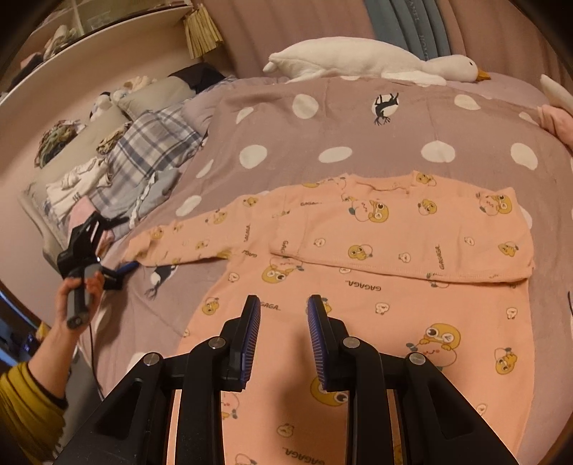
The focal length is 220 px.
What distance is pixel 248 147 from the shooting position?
0.48 m

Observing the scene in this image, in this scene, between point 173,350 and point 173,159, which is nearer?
point 173,350

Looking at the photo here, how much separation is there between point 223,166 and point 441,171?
1.458ft

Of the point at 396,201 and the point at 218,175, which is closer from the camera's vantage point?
the point at 396,201

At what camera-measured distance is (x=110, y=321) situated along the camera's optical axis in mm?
281

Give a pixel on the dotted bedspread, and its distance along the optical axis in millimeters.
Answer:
(322, 125), 443 millimeters

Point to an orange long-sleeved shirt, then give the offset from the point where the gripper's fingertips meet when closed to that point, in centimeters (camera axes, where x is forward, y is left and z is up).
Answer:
[394, 250], offset (7.1, -10.7, 3.2)

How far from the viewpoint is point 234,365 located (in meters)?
0.07

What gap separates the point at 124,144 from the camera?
619 millimetres

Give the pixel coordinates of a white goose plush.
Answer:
[358,61]

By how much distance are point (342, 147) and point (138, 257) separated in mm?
470

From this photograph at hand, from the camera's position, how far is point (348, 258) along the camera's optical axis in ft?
0.70

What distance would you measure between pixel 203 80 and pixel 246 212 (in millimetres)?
1202

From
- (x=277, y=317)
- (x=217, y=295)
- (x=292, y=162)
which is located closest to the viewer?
(x=277, y=317)

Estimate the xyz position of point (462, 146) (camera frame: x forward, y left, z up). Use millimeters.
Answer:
(266, -314, 178)

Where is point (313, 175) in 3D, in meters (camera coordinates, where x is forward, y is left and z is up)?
(0.365, -0.049, 0.122)

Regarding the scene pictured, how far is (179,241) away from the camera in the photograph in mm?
367

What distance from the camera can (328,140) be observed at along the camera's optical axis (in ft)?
1.40

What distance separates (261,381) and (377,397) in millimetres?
137

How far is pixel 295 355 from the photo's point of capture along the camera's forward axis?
0.17 m
